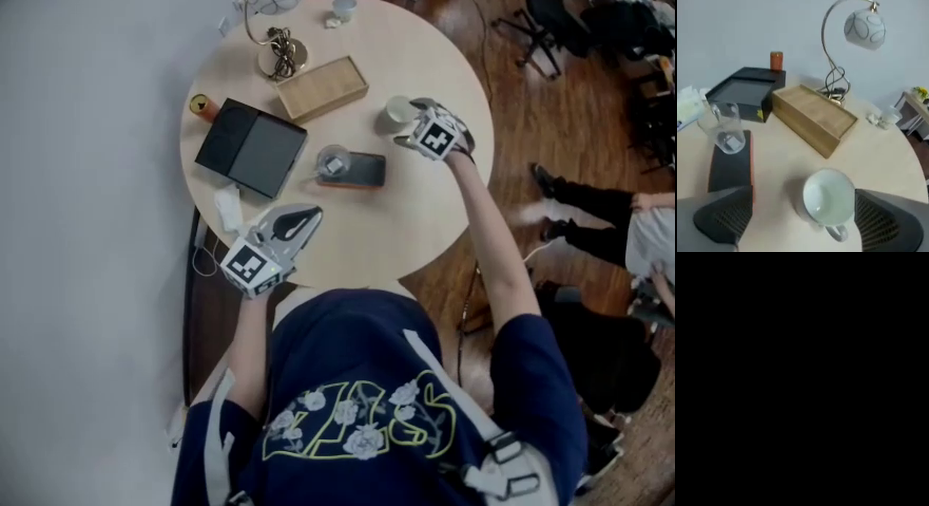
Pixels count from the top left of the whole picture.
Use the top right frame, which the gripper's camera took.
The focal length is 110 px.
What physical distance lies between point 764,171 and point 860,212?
209mm

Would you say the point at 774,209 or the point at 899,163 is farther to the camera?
the point at 899,163

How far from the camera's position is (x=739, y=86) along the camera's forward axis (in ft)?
1.15

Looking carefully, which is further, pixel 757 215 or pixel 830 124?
pixel 830 124

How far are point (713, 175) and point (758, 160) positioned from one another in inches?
4.06

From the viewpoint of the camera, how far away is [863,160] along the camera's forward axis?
11.14 inches

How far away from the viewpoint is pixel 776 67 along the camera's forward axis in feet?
1.49

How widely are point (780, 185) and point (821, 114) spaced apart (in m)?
0.19

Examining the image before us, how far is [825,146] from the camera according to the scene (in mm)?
253

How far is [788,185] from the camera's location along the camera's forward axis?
21.1 cm

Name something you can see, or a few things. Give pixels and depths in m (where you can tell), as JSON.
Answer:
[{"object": "clear glass cup", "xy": [728, 130]}, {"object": "white mug", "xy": [829, 198]}, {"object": "dark slab", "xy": [732, 163], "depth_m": 0.192}]

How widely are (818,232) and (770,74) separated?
1.654 feet

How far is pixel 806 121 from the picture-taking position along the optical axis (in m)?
0.26

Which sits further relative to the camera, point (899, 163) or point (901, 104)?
point (901, 104)

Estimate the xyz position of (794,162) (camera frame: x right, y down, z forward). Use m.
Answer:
(-0.020, 0.086, 0.252)

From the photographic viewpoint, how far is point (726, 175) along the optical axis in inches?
6.80

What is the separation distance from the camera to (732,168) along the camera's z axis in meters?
0.18

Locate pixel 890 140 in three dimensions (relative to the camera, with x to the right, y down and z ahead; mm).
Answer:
(337, 49, 360)
